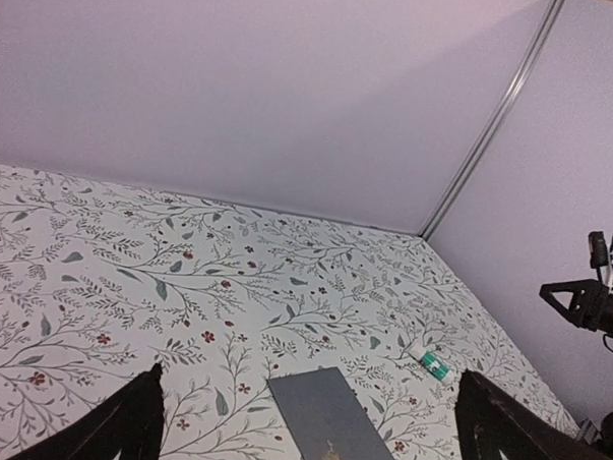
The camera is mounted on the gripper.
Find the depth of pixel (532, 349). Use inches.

roughly 28.3 inches

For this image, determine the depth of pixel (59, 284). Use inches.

roughly 13.6 inches

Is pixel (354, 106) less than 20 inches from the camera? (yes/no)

no

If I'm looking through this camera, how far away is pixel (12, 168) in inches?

roughly 17.5 inches

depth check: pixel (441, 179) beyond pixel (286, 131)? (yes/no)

yes

